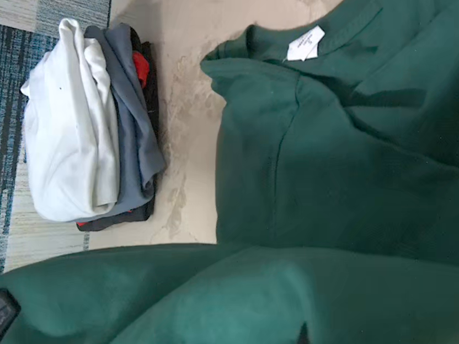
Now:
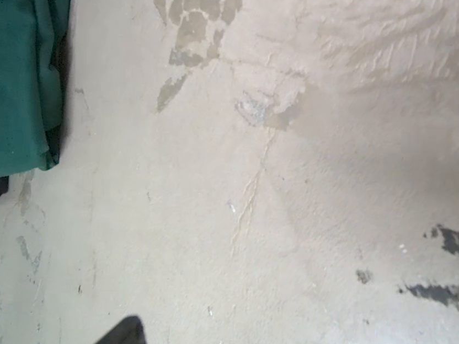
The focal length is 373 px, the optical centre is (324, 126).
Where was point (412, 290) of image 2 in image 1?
out of view
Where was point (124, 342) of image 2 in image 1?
on the gripper
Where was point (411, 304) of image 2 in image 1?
out of view
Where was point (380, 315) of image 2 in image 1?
out of view
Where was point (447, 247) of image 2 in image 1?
out of view
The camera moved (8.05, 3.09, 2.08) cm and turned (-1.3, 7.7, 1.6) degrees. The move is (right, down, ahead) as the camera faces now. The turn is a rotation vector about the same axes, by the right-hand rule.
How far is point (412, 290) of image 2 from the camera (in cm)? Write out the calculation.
Same point in image 1: out of view, so can't triangulate
Estimated depth ≈ 12.9 cm
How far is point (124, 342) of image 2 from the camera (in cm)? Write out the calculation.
Same point in image 1: it moves with the camera, so can't triangulate
Estimated depth ≈ 8.4 cm
